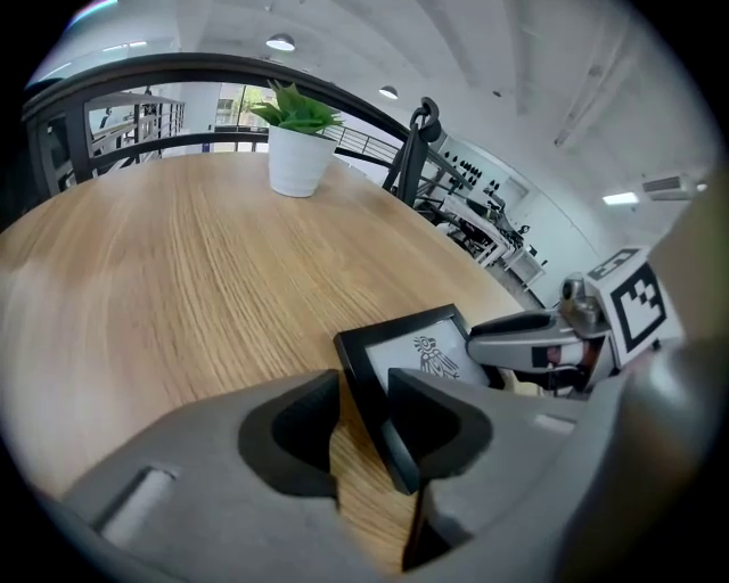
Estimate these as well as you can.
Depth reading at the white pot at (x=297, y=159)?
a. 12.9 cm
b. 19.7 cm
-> b.
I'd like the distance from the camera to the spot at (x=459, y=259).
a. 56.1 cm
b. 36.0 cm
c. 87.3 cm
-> b.
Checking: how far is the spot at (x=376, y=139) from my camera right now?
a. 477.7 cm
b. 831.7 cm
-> a.
